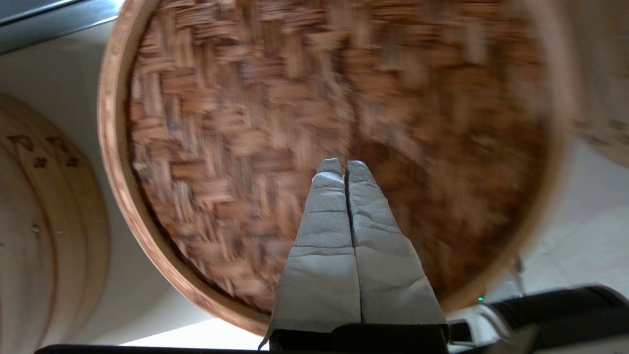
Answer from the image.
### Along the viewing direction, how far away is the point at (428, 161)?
0.189 metres

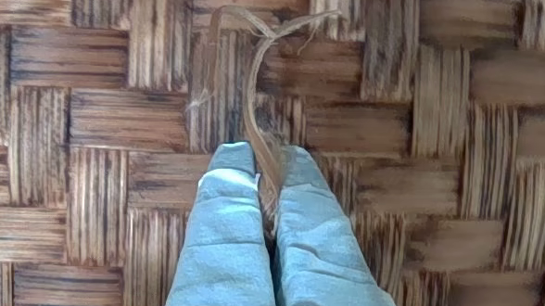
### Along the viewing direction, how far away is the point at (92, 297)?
0.150 metres

